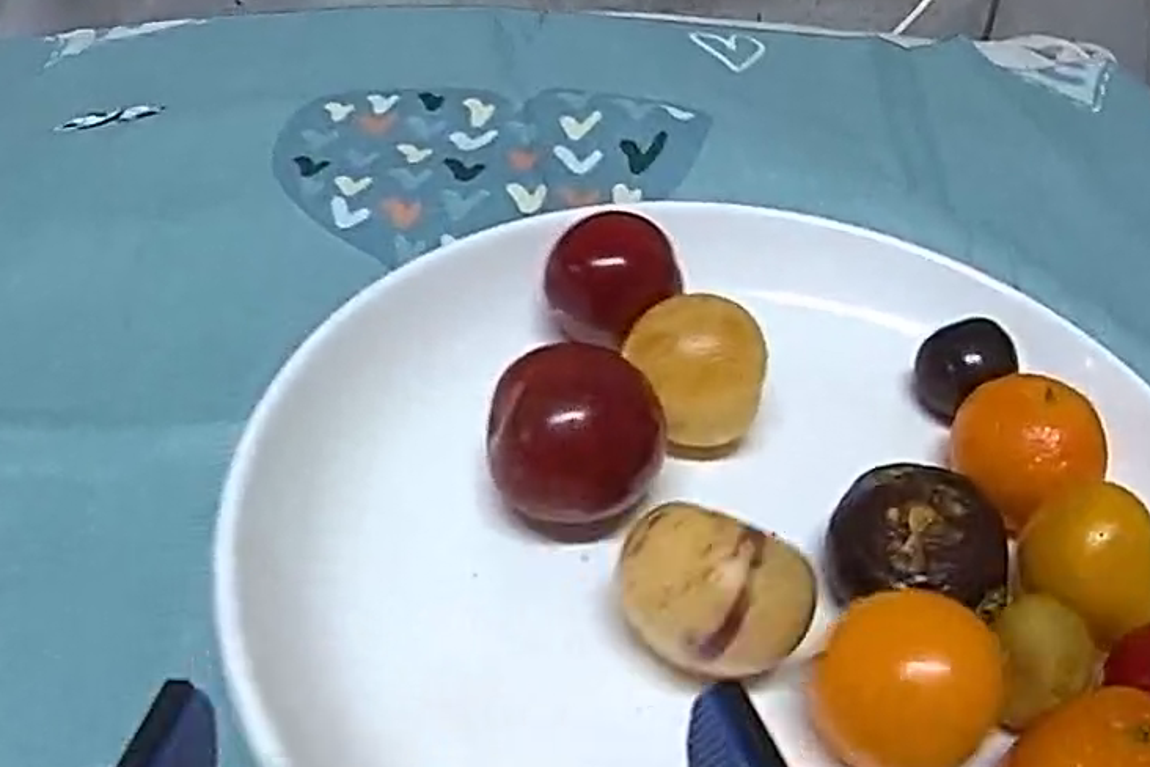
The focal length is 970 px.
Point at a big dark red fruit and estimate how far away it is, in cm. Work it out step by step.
Position in the image: (574, 439)
Endpoints: (575, 343), (575, 527)
Size in pixels = 527 − 343 = 184 px
True size ≈ 4.1 cm
Distance from the camera = focal length × true size / size in pixels = 970 × 4.1 / 184 = 21.6 cm
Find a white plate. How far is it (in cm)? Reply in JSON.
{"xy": [451, 709], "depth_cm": 19.2}
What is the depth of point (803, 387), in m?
0.26
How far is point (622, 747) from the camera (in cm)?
18.6
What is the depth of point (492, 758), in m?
0.18
